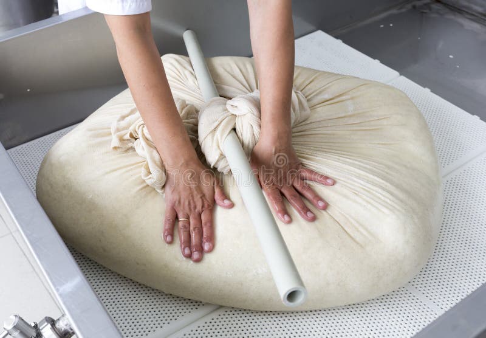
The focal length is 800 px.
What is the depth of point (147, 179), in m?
1.52
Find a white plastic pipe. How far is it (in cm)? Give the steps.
Position in the image: (251, 193)
Endpoints: (186, 32), (297, 304)
Apparent size = √((297 − 186)² + (304 − 32)²) = 294 px
Real size ≈ 48.0 cm
Depth = focal length × real size / apparent size = 800 × 48.0 / 294 = 130.6 cm
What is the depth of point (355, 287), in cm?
145.5
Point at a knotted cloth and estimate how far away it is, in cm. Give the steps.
Position in the image: (237, 267)
Endpoints: (36, 188), (440, 191)
Apparent size = √((440 − 36)² + (191 − 188)²) = 404 px
Real size ≈ 76.6 cm
Depth = focal length × real size / apparent size = 800 × 76.6 / 404 = 151.7 cm
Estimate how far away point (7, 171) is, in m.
1.32
